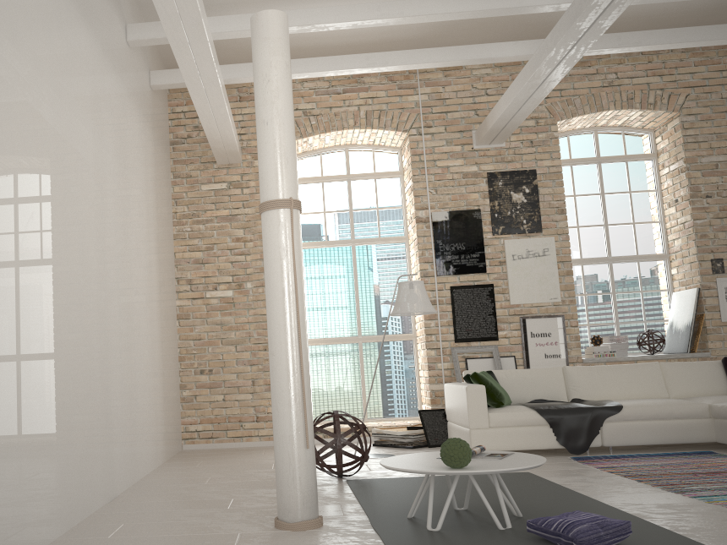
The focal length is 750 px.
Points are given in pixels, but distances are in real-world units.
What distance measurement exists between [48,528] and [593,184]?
834 cm

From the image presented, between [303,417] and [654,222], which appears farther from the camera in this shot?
[654,222]

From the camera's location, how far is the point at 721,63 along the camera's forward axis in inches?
393

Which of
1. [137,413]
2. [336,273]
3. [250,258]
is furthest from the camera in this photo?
[336,273]

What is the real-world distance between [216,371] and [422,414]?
8.18 feet

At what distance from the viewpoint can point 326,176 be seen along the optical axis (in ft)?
33.1

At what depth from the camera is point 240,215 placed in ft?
30.4

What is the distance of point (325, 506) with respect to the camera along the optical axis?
495 centimetres

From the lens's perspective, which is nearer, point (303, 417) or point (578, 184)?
point (303, 417)

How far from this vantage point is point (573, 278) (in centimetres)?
949

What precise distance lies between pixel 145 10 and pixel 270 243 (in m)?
4.60

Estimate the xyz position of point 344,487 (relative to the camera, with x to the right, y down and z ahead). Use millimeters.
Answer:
(-147, 1619, 5727)

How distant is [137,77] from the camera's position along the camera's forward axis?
741 centimetres

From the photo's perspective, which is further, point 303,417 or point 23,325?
point 303,417

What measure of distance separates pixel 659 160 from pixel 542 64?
3.93 meters

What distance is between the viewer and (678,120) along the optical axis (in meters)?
9.88

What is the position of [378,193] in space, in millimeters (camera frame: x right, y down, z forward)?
(181, -1051, 10147)

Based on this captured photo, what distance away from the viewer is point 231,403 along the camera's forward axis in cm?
895

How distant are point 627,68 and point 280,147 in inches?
265

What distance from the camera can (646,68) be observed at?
990 cm

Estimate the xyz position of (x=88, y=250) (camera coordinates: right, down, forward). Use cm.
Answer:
(-196, -16, 517)

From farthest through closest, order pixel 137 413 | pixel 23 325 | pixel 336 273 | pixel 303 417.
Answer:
pixel 336 273 > pixel 137 413 > pixel 303 417 > pixel 23 325

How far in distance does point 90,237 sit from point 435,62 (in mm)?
4630
